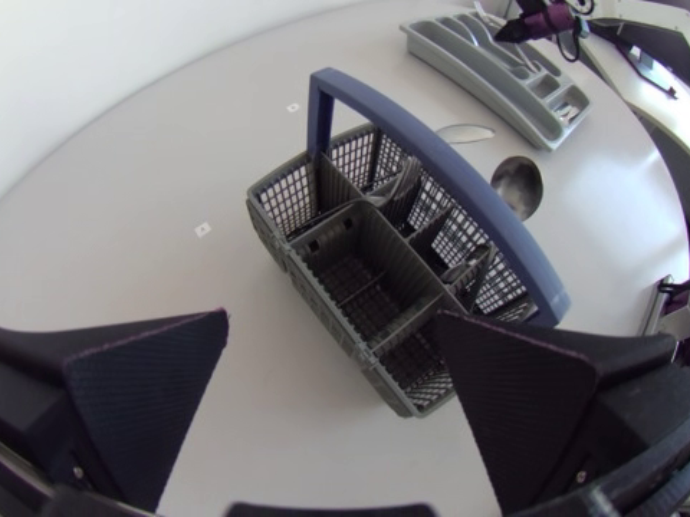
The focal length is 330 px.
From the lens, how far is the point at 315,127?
23.4 cm

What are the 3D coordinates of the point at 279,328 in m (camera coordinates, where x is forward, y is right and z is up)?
(0.328, -0.067, -0.073)

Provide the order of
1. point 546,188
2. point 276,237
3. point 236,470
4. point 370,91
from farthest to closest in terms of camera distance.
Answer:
point 546,188 > point 236,470 > point 276,237 > point 370,91

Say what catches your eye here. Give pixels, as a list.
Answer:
- basket [314,266]

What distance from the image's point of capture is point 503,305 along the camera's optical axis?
27.5 centimetres

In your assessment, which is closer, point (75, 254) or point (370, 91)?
point (370, 91)

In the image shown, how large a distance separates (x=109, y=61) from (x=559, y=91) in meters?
0.855

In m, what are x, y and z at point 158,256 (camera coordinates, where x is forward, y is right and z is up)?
(0.351, -0.226, -0.001)

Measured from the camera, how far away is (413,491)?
266mm

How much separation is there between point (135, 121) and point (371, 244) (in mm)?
469

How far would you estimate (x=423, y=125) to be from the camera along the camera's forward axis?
158 millimetres

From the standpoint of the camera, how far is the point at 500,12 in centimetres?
68.1

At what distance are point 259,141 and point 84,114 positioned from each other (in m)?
0.390

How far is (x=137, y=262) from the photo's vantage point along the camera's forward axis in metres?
0.345

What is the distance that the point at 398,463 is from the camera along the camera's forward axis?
278 millimetres

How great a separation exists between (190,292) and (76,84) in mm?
462

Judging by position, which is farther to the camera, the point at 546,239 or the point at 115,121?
the point at 115,121

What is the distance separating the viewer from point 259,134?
16.96 inches
